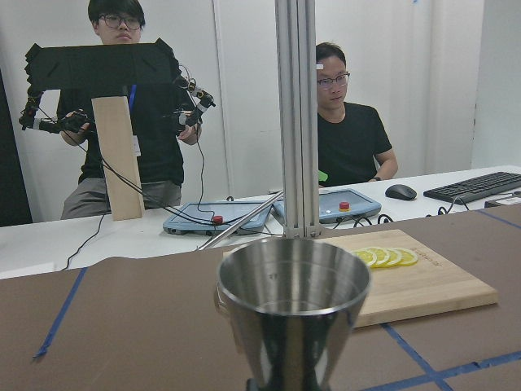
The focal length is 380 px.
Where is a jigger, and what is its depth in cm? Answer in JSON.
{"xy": [291, 293], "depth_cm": 14.2}
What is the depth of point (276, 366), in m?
0.110
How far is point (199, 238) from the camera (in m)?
1.049
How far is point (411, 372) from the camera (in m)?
0.377
